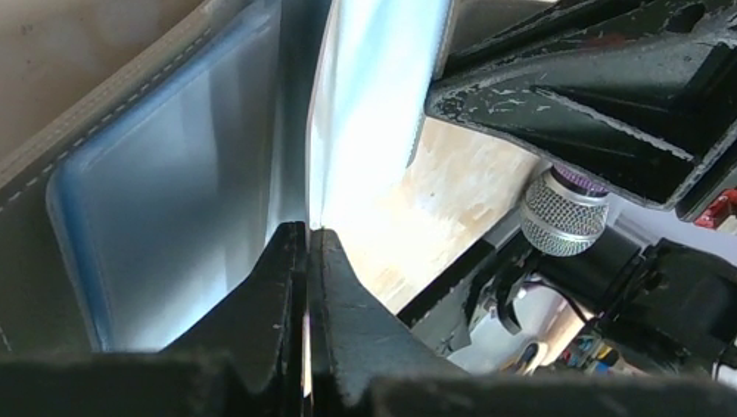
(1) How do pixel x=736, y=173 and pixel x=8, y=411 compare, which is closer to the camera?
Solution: pixel x=8, y=411
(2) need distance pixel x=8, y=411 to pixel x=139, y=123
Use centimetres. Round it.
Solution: 10 centimetres
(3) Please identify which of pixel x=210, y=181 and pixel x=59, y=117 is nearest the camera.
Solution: pixel x=59, y=117
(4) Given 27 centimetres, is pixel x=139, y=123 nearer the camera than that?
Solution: yep
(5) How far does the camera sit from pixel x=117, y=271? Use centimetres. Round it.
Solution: 13 centimetres
